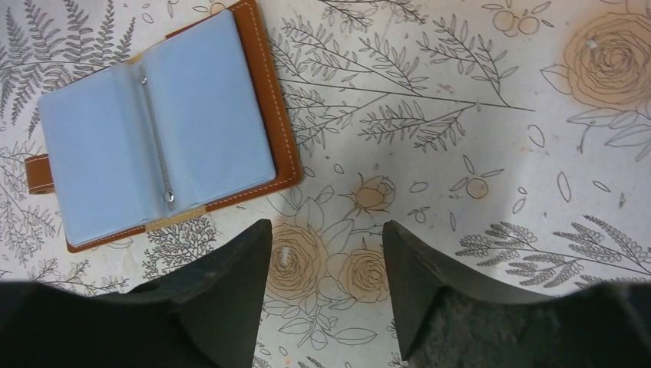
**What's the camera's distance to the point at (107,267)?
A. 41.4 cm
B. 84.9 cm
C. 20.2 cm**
C.

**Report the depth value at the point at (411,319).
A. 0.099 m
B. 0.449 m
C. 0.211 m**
A.

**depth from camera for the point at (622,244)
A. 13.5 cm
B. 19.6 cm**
A.

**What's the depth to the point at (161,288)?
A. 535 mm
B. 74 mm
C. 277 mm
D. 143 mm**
B.

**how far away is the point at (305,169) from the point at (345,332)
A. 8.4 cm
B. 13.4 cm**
A.

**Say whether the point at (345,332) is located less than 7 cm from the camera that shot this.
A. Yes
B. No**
B.

